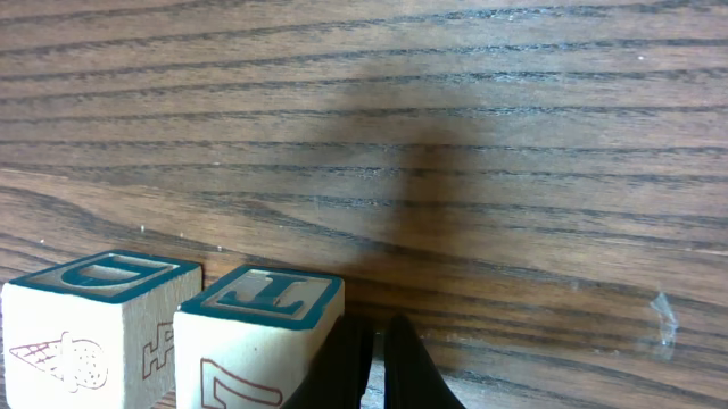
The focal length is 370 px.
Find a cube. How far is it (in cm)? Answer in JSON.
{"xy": [254, 324], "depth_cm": 7.3}
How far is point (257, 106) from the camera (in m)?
0.095
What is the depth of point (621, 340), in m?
0.089
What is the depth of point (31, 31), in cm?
10.2
